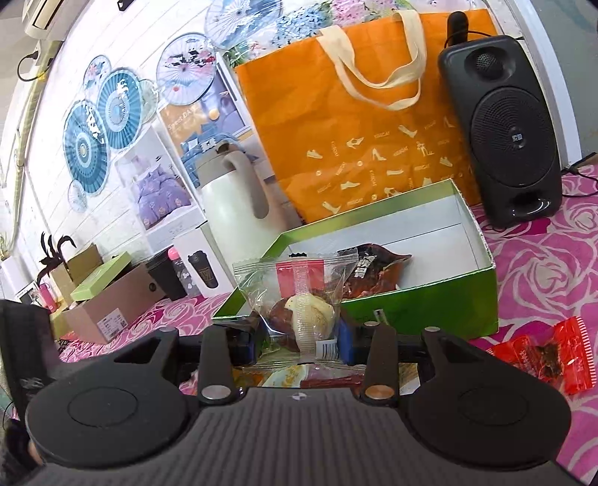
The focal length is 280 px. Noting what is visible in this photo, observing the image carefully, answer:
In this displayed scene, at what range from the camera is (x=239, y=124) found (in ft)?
1.59

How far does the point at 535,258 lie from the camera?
21.1 cm

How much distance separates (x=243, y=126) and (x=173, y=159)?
195 millimetres

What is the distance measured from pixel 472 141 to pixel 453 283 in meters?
0.19

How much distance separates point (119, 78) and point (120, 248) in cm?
51.9

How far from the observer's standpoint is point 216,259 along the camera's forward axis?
520 millimetres

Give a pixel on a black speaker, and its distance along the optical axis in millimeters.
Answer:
[501, 130], 232 millimeters

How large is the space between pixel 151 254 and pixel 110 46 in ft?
1.99

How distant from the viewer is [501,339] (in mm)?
170

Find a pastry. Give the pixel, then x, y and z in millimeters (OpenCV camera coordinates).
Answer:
[299, 299], at (0, 26, 124)

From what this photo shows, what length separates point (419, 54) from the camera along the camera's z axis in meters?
0.25

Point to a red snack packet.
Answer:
(542, 355)

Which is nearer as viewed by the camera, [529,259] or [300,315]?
[300,315]

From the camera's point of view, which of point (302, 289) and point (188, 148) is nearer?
point (302, 289)

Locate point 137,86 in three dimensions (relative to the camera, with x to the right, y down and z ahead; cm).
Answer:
(-38.8, -37.3, 50.4)

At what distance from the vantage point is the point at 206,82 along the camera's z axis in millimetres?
461

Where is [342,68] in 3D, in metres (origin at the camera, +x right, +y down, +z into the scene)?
(0.054, -0.227, 0.309)

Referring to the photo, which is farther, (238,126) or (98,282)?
(98,282)

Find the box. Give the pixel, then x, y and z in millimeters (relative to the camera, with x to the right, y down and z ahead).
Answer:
(430,303), at (94, 44, 184)

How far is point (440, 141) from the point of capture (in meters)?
0.35

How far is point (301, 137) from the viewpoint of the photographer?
39.2 cm
